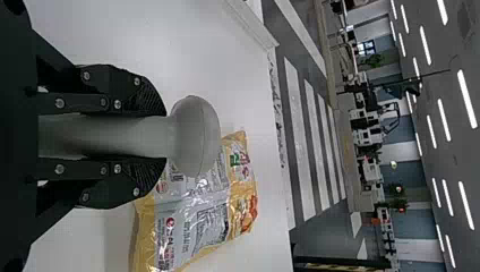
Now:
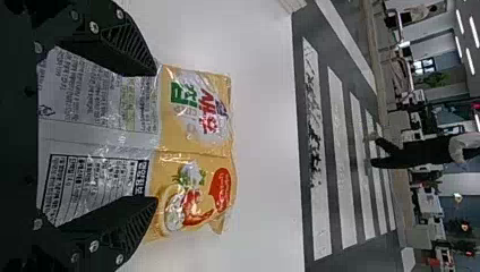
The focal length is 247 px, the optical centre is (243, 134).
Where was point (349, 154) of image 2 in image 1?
[305, 136]
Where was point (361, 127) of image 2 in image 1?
[315, 110]
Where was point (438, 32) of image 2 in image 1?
[377, 16]
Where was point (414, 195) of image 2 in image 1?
[360, 166]
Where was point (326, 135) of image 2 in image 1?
[286, 122]
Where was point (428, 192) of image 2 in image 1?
[371, 162]
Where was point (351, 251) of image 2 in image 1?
[312, 221]
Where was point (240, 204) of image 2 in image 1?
hidden
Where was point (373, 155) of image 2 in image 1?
[325, 134]
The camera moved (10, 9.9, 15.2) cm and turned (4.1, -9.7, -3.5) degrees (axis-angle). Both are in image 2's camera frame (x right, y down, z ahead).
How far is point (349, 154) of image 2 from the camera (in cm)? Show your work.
Same point in image 1: (305, 136)
Lens distortion: small
Corrected for the turn = (305, 136) rotated by (-4.1, 9.7, 3.5) degrees = (351, 160)
Shift in y = 160 - 154 = 6 px, too small to triangulate
Depth ~ 336.3 cm
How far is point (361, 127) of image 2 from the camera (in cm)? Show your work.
Same point in image 1: (315, 110)
Lens distortion: small
Corrected for the turn = (315, 110) rotated by (-4.1, 9.7, 3.5) degrees = (364, 133)
Shift in y = 133 - 127 = 6 px, too small to triangulate
Depth ~ 420.2 cm
